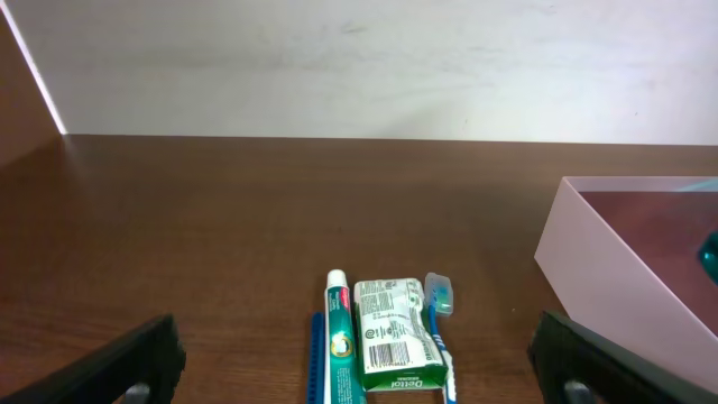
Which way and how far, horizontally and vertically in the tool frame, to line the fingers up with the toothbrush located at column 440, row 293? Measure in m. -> right by 0.068 metres; down by 0.131 metres
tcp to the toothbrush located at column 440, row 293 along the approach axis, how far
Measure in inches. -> 6.8 inches
